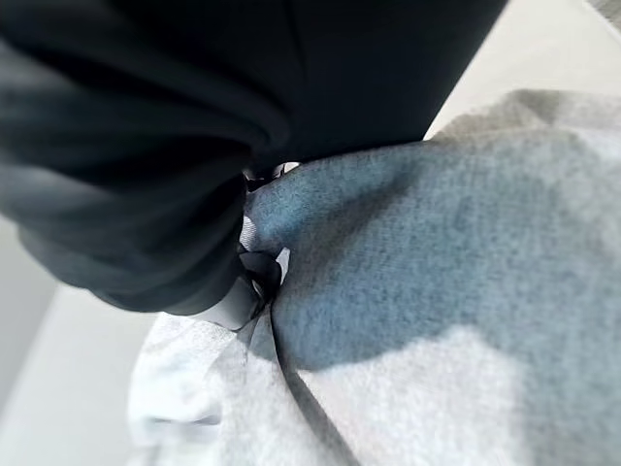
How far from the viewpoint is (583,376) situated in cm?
7.0

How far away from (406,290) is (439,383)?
0.087 feet

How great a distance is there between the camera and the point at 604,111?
0.330 feet

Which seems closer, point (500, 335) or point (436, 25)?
point (436, 25)

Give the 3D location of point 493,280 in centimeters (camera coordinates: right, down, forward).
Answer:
(5.4, 0.9, 8.4)

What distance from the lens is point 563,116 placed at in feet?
0.335

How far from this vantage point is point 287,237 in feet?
0.309

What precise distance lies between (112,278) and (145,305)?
1.4 cm

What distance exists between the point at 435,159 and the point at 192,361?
10.0 cm

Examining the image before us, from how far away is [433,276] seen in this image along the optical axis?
0.088 m

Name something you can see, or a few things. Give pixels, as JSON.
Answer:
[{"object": "fabric", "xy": [437, 292]}]

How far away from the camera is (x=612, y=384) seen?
0.068m

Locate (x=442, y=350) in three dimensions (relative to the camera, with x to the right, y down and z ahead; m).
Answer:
(0.041, 0.029, 0.086)

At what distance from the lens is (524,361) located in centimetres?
7.6

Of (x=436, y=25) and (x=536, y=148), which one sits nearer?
(x=436, y=25)

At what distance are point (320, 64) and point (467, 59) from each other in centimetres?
3.4

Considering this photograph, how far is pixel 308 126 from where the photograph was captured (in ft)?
0.233

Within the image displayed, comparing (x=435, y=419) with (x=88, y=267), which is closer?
(x=88, y=267)
